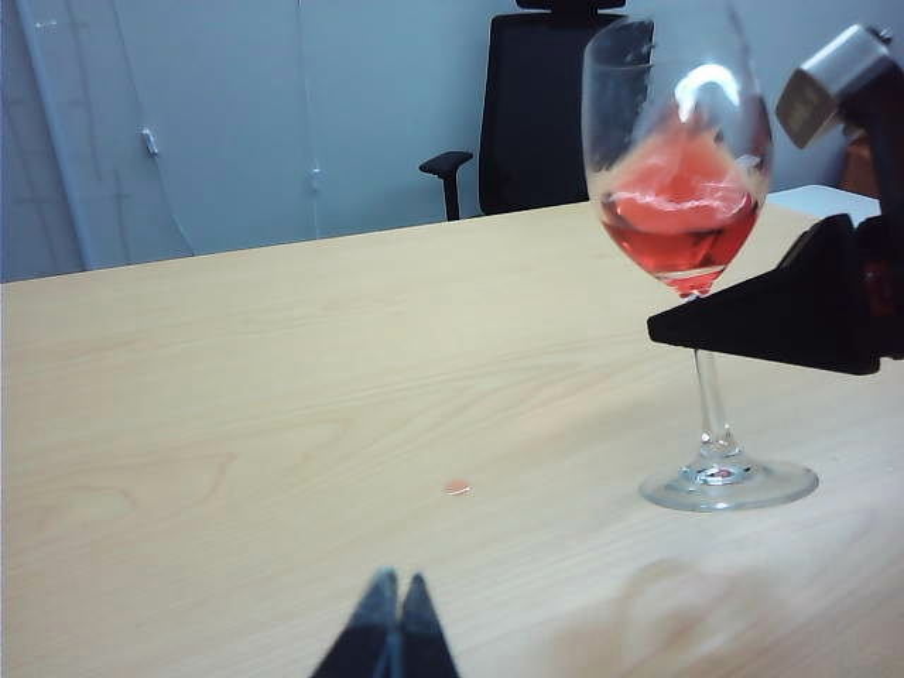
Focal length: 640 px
Does the TCP fall short of the goblet @ (678, 185) after 100 mm along its heading?
1. No
2. Yes
2
gripper axis vs the goblet @ (678, 185): inside 48 mm?
1. Yes
2. No
2
